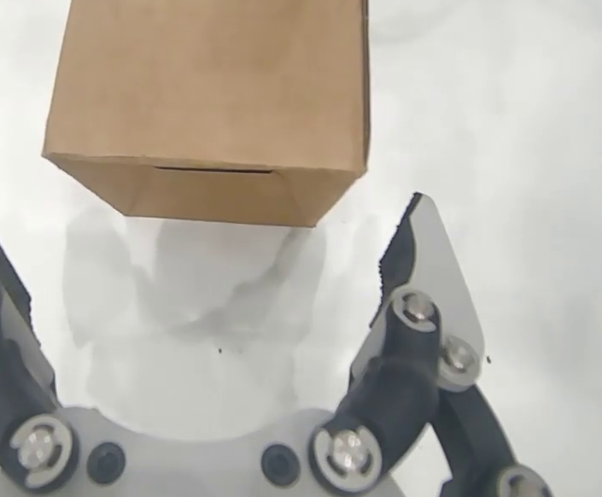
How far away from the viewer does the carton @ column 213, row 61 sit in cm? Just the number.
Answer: 9.6
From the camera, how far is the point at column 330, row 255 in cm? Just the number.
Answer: 17.3
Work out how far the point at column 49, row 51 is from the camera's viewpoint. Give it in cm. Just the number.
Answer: 16.9
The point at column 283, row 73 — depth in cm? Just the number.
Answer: 9.8
